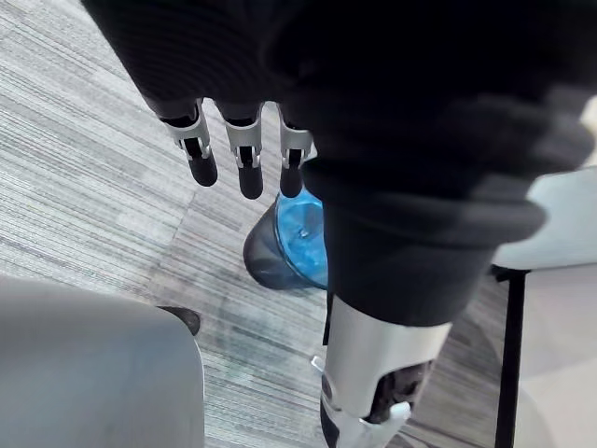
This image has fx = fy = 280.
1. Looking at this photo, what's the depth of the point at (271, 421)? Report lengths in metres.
0.584
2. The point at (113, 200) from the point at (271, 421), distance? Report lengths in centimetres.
55.0
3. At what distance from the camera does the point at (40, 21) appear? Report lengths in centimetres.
56.4
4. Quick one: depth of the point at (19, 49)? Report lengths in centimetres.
54.0
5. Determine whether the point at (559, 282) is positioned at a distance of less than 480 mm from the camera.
No
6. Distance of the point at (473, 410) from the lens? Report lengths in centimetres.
77.8
